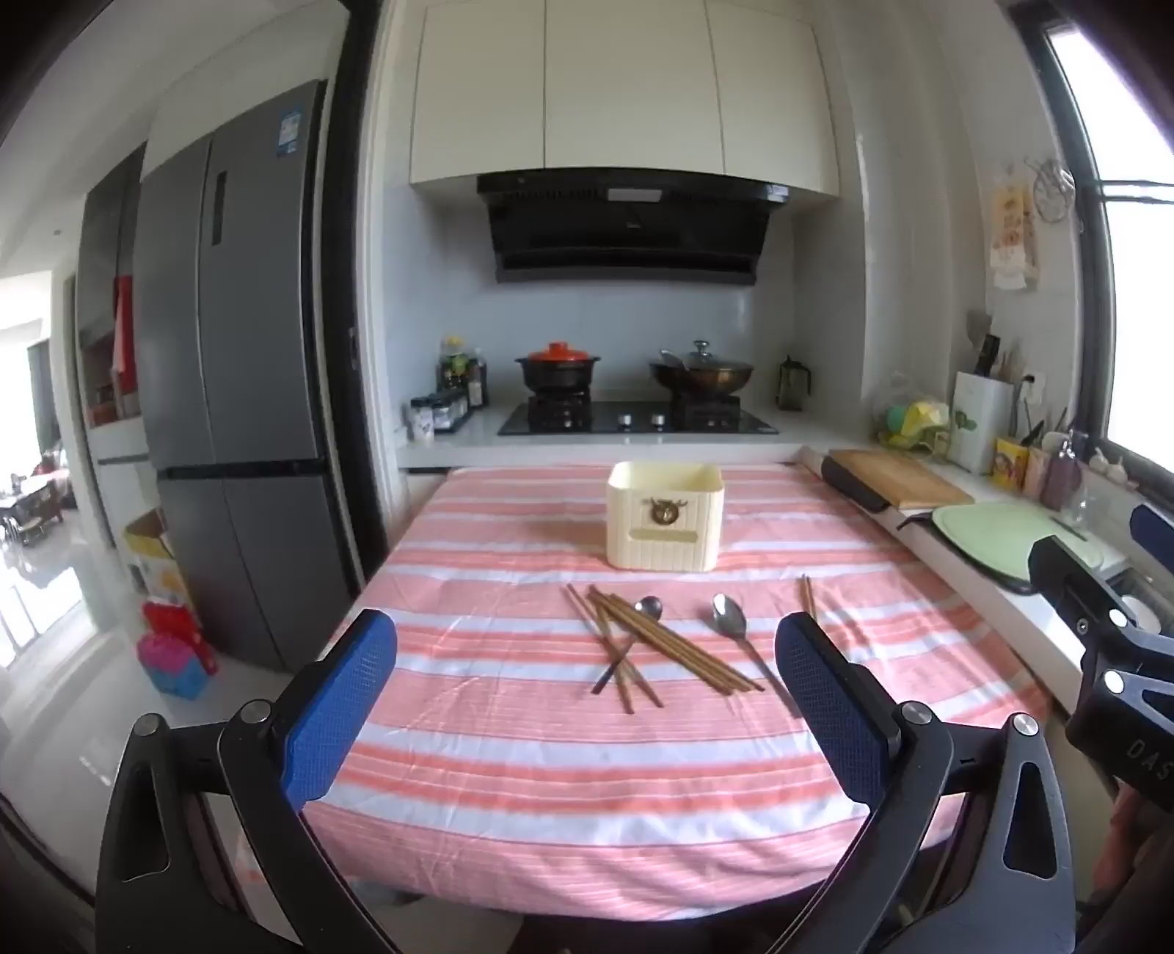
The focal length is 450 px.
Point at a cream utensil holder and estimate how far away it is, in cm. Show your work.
Location: (662, 508)
Endpoints: (607, 515), (721, 518)
Apparent span = √((721 - 607)² + (518 - 515)²) = 114 px
Actual span ≈ 15.8 cm
Distance = focal length × actual span / apparent span = 450 × 15.8 / 114 = 62.4 cm
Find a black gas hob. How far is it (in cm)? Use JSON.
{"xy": [544, 415], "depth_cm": 127.4}
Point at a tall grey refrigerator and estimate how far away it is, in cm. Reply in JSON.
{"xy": [230, 389], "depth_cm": 94.4}
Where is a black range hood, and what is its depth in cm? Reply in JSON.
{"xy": [556, 223], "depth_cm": 123.0}
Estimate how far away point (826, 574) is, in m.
0.606
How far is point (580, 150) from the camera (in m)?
0.982
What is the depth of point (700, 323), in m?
1.516
